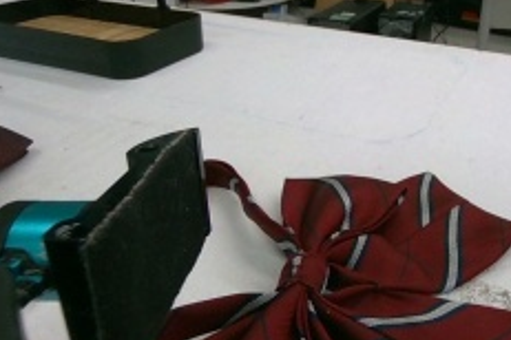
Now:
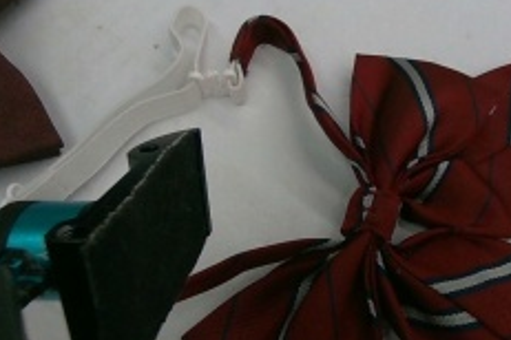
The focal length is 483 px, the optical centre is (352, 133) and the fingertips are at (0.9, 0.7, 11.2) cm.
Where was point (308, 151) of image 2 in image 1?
[245, 254]
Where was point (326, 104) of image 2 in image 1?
[260, 207]
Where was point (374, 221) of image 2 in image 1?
[304, 275]
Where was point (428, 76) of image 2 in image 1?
[345, 181]
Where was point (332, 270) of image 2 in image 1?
[267, 317]
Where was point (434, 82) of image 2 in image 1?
[350, 184]
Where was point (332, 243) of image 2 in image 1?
[267, 297]
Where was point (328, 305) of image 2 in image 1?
out of view
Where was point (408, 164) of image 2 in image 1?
[332, 235]
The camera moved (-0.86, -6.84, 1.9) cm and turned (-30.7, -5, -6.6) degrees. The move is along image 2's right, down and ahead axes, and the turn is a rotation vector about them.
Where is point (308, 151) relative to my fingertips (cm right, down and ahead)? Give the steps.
Same point in image 1: (245, 254)
Lens distortion: small
Corrected for the turn = (245, 254) rotated by (30.7, 5, 6.6) degrees = (290, -22)
Shift in y = -22 - 151 = -173 px
Pixels from centre = -22 - 133 = -155 px
Depth = (focal length × move down - pixels from centre × move ahead) / shift = (483 × (-6.84) - (-155) × 1.9) / (-173) = (-3303.72 - (-294.5)) / (-173) = -3009.22 / (-173) = 17.4 cm
Right of the camera = (x - centre x) × depth / focal length = (308 - 352) × 17.4 / 483 = -1.6 cm
Down from the camera = (y - centre y) × depth / focal length = (151 - 133) × 17.4 / 483 = 0.6 cm
From the fingertips = (right, down, depth) - fingertips = (-1.6, 0.6, 17.4) - (0.9, 0.7, 11.2) = (-2.5, -0.1, 6.2) cm
Would closing now pinch that exact spot? no
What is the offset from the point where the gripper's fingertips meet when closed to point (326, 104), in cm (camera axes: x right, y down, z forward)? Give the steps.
Same point in image 1: (260, 207)
Lens distortion: small
Corrected for the turn = (260, 207) rotated by (30.7, 5, 6.6) degrees = (307, -71)
Shift in y = -71 - 104 = -175 px
Pixels from centre = -71 - 133 = -204 px
Depth = (focal length × move down - pixels from centre × move ahead) / shift = (483 × (-6.84) - (-204) × 1.9) / (-175) = (-3303.72 - (-387.6)) / (-175) = -2916.12 / (-175) = 16.7 cm
Right of the camera = (x - centre x) × depth / focal length = (326 - 352) × 16.7 / 483 = -0.9 cm
Down from the camera = (y - centre y) × depth / focal length = (104 - 133) × 16.7 / 483 = -1.0 cm
From the fingertips = (right, down, depth) - fingertips = (-0.9, -1.0, 16.7) - (0.9, 0.7, 11.2) = (-1.8, -1.7, 5.5) cm
Would closing now pinch that exact spot? no
